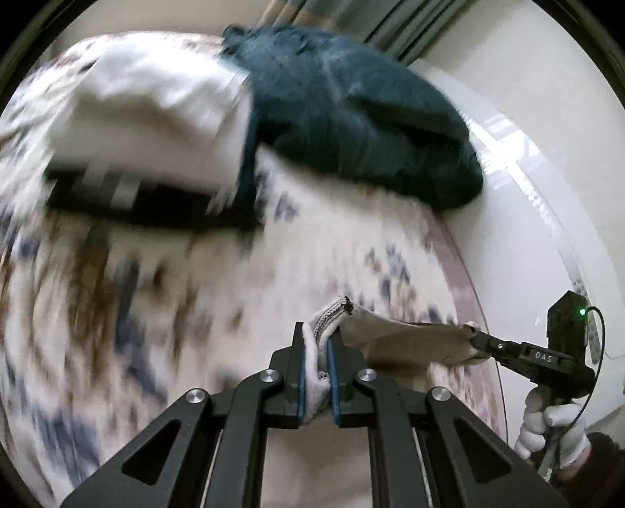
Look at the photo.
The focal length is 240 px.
Estimate the distance between the camera and the rumpled dark teal blanket at column 351, row 113.
[A] 1.393 m
[B] 2.644 m
[C] 0.387 m
[D] 0.734 m
-> [C]
Estimate the distance between the camera and point column 470, row 124.
[A] 0.080 m
[B] 0.331 m
[C] 0.163 m
[D] 0.674 m
-> [D]
Estimate the distance between the camera and point column 492, row 163.
[A] 1.181 m
[B] 0.598 m
-> [B]
Estimate the distance between the camera and point column 261, row 196.
[A] 0.217 m
[B] 0.344 m
-> [B]
Estimate the distance between the camera and point column 217, row 335.
[A] 0.118 m
[B] 0.220 m
-> [B]
Estimate the distance between the camera and point column 415, row 165.
[A] 0.514 m
[B] 1.096 m
-> [A]
Between point column 213, row 191 and point column 399, row 234, how much farther out is the latter?
[A] 0.026 m
[B] 0.115 m
[C] 0.244 m
[D] 0.054 m
-> [C]
